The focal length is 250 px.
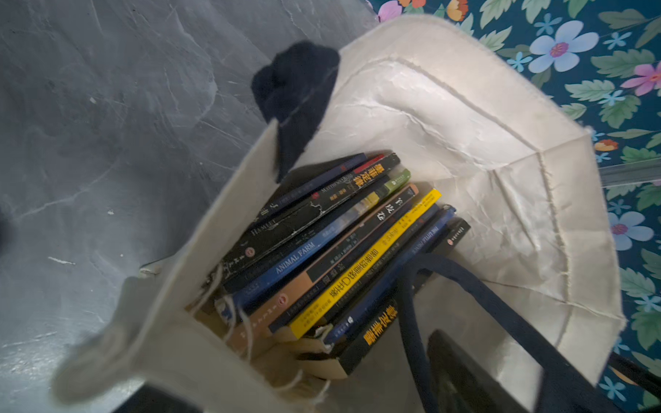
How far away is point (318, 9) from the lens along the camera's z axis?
391mm

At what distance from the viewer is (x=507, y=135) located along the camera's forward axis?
0.578ft

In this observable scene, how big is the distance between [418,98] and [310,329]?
0.167 meters

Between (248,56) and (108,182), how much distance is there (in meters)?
0.215

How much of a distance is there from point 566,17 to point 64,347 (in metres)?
0.761

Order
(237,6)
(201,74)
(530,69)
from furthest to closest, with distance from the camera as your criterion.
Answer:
(530,69) → (237,6) → (201,74)

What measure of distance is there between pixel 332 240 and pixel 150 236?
0.189 m

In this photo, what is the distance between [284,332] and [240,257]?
59mm

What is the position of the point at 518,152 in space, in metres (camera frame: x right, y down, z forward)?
(0.145, -0.039, 0.191)

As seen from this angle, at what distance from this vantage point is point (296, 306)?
0.589 ft

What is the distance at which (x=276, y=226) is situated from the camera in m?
0.187

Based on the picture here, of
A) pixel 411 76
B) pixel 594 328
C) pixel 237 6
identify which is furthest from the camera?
pixel 237 6

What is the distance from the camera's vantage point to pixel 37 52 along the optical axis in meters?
0.217

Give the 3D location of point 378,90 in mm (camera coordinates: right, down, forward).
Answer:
(28, -65, 146)

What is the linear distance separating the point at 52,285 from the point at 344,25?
1.601ft

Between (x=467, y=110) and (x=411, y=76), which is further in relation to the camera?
(x=467, y=110)

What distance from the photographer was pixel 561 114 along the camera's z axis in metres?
0.156

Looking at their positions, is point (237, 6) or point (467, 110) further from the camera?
point (237, 6)

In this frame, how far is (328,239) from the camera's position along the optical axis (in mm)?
202

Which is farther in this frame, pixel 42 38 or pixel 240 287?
pixel 42 38

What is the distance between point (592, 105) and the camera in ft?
1.634

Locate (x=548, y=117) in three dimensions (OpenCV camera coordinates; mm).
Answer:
(139, -53, 157)

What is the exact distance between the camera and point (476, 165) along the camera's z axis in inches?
8.95
